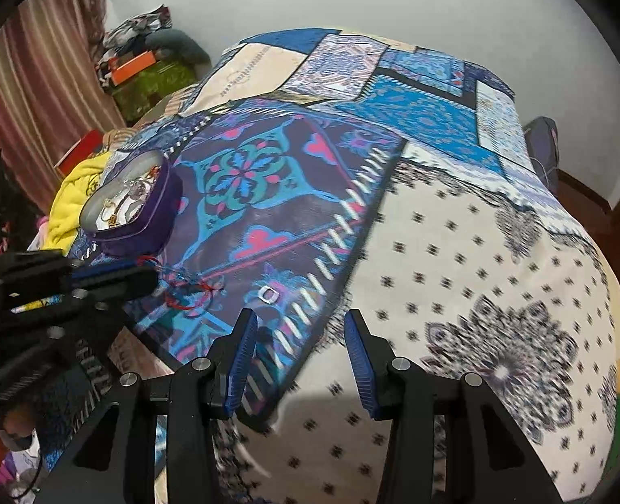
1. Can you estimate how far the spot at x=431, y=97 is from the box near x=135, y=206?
~509 mm
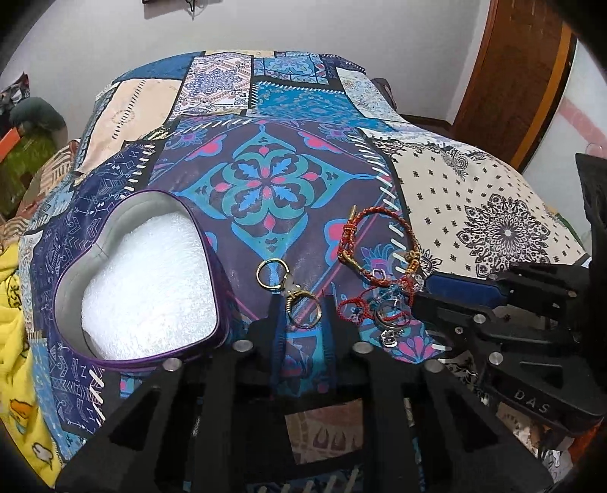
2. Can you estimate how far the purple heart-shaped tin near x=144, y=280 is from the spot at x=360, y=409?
~120 mm
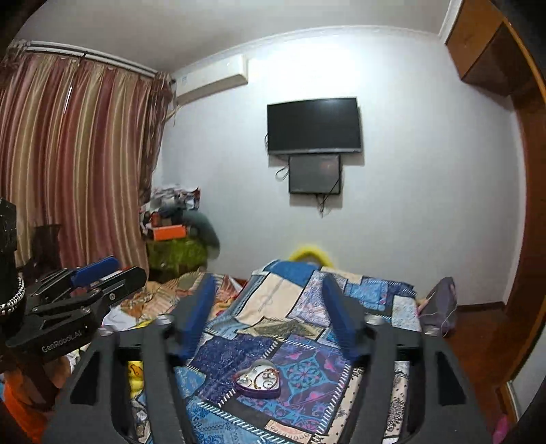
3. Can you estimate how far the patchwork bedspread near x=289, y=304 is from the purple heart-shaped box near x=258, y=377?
~440 mm
